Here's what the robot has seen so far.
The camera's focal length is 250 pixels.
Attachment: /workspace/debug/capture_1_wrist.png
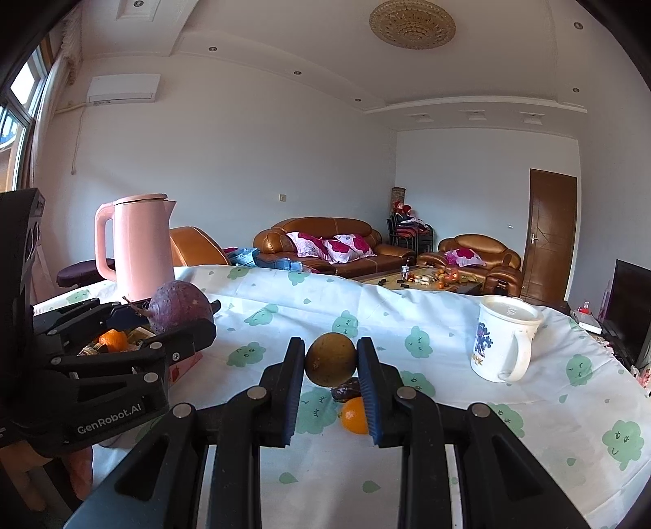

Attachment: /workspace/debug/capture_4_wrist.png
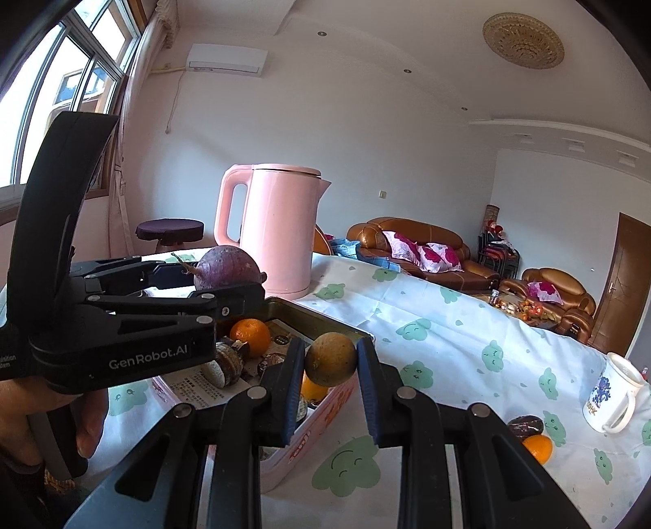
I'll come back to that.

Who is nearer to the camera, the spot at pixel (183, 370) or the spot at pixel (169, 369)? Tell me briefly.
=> Looks like the spot at pixel (169, 369).
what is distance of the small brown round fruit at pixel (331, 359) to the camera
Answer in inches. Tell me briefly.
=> 4.3 inches from the camera.
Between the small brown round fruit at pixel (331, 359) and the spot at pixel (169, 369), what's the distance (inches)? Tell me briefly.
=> About 2.8 inches apart.
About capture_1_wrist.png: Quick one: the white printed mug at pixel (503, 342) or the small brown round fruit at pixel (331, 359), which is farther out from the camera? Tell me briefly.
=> The white printed mug is the more distant one.
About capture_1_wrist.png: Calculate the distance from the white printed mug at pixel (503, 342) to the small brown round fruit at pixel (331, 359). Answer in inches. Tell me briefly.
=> 9.9 inches or so.
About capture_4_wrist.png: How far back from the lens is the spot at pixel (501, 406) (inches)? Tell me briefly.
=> Close to 8.8 inches.
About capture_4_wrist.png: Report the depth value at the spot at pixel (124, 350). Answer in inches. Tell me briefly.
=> Around 2.4 inches.
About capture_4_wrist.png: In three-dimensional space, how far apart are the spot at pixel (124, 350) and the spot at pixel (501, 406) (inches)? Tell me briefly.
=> It comes to 13.8 inches.
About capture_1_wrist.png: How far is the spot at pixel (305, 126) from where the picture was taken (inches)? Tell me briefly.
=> Around 115.3 inches.
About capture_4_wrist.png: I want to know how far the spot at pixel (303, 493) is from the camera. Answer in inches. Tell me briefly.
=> I'd estimate 5.0 inches.
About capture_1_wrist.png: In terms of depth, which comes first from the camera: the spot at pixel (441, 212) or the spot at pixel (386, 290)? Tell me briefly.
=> The spot at pixel (386, 290).
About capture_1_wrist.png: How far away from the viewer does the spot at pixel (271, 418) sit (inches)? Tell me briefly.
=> Roughly 2.7 inches from the viewpoint.
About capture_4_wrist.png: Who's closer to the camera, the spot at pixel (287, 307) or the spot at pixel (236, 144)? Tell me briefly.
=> It's the spot at pixel (287, 307).
